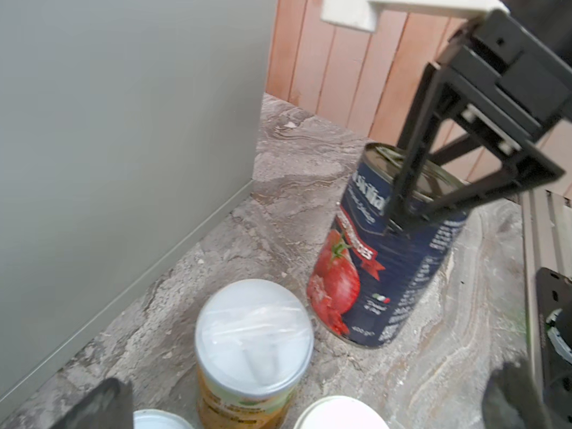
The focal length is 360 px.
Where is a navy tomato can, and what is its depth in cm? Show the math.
Pixel: (390, 255)
Endpoints: (332, 222), (433, 278)
Apparent size = √((433 − 332)² + (278 − 222)²) = 115 px
True size ≈ 6.9 cm
Depth = focal length × true size / apparent size = 360 × 6.9 / 115 = 21.6 cm
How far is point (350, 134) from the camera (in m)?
0.643
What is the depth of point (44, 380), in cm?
26.3
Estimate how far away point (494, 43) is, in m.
0.150
